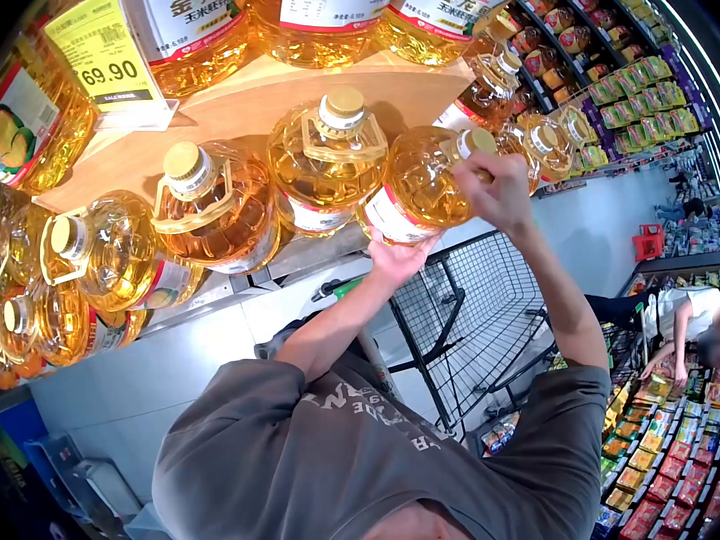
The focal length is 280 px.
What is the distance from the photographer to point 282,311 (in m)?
1.351

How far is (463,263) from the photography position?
1.205 m

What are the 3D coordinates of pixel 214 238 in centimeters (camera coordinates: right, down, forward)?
(-18.8, -4.2, 32.0)

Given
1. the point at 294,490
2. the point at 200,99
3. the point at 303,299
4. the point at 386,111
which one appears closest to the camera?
the point at 294,490

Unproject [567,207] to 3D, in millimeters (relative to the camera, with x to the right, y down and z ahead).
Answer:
(1855, -581, 1925)

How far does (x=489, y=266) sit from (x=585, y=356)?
3.271ft

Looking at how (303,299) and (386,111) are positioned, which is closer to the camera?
(386,111)

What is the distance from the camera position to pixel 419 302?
111.5cm

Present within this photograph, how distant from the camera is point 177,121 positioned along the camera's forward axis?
0.275 meters

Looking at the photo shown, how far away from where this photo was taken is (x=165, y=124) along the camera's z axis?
9.76 inches

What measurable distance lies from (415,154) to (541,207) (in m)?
1.998

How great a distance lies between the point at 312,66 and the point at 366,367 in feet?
1.833

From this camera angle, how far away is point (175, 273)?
1.219 feet

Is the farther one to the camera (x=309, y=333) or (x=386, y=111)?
(x=386, y=111)

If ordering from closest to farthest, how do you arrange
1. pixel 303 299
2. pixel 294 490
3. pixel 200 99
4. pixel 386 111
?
pixel 294 490 < pixel 200 99 < pixel 386 111 < pixel 303 299

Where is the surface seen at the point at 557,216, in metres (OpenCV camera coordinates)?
(1.670, -0.471, 1.877)

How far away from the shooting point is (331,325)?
40.3cm

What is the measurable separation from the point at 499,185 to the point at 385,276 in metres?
0.259

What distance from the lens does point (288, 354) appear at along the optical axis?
37.8 cm

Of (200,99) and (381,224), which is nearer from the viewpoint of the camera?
(200,99)

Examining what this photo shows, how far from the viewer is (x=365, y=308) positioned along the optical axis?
1.429 ft

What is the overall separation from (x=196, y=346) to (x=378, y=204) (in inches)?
54.52

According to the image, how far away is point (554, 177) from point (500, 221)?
0.468 metres
